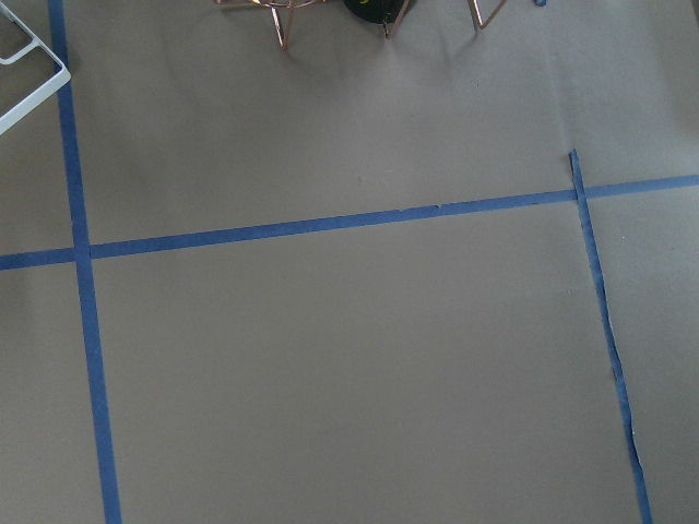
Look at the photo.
Input: Determine the distance from pixel <153, 31> to pixel <460, 152>.
a) 52 centimeters
b) 26 centimeters
c) 13 centimeters
Output: b)
Input: Quick one: depth of pixel <541, 436>?
a) 121 centimeters
b) 71 centimeters
c) 24 centimeters
d) 41 centimeters
Output: d)
Input: From where this photo was taken, how far away is pixel <153, 31>?
a) 129 centimeters
b) 38 centimeters
c) 70 centimeters
d) 21 centimeters
Output: b)
Input: Find the distance between pixel <650, 402> and the camera.
a) 44 centimeters
b) 20 centimeters
Output: a)
Input: Check whether the distance from the camera to pixel <459, 112> exceeds 20 centimeters.
a) No
b) Yes
Output: b)
Input: Tell me the distance from the viewpoint to pixel <363, 87>.
a) 29 centimeters
b) 20 centimeters
c) 41 centimeters
Output: c)
